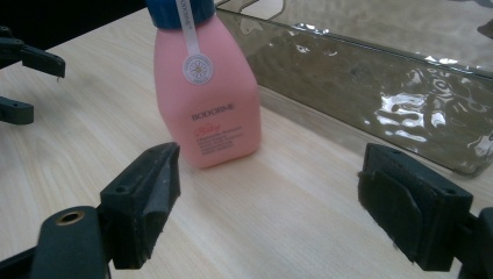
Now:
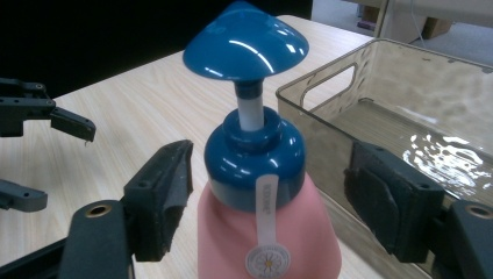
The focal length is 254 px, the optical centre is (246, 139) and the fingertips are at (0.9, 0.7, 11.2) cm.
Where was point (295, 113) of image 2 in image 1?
[233, 19]
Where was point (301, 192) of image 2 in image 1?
[212, 21]
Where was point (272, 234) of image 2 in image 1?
[196, 45]
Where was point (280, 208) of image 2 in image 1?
[198, 26]
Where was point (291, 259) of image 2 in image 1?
[213, 67]
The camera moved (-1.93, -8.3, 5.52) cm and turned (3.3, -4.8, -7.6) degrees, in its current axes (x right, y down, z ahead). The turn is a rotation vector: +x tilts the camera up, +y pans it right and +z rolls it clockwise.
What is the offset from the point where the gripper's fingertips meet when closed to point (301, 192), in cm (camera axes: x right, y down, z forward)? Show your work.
Match in image 1: (212, 21)
Lens distortion: small
Corrected for the turn = (212, 21) rotated by (-3.3, 4.8, 7.6) degrees = (248, 37)
Disparity in y = 37 − 192 = -155 px
Pixels from centre = 37 − 139 = -102 px
Depth = (focal length × move down − pixels from centre × move ahead) / disparity = (254 × (-8.3) − (-102) × 5.52) / (-155) = (-2108.2 − (-563.04)) / (-155) = -1545.16 / (-155) = 10.0 cm
Right of the camera = (x − centre x) × depth / focal length = (301 − 246) × 10.0 / 254 = 2.2 cm
Down from the camera = (y − centre y) × depth / focal length = (192 − 139) × 10.0 / 254 = 2.1 cm
From the fingertips = (right, down, depth) − fingertips = (2.2, 2.1, 10.0) − (0.9, 0.7, 11.2) = (1.3, 1.4, -1.2) cm
Between the fingers? yes
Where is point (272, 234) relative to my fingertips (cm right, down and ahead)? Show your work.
Match in image 1: (196, 45)
Lens distortion: small
Corrected for the turn = (196, 45) rotated by (-3.3, 4.8, 7.6) degrees = (230, 58)
Disparity in y = 58 − 234 = -176 px
Pixels from centre = 58 − 139 = -81 px
Depth = (focal length × move down − pixels from centre × move ahead) / disparity = (254 × (-8.3) − (-81) × 5.52) / (-176) = (-2108.2 − (-447.12)) / (-176) = -1661.08 / (-176) = 9.4 cm
Right of the camera = (x − centre x) × depth / focal length = (272 − 246) × 9.4 / 254 = 1.0 cm
Down from the camera = (y − centre y) × depth / focal length = (234 − 139) × 9.4 / 254 = 3.5 cm
From the fingertips = (right, down, depth) − fingertips = (1.0, 3.5, 9.4) − (0.9, 0.7, 11.2) = (0.1, 2.8, -1.8) cm
Between the fingers? no
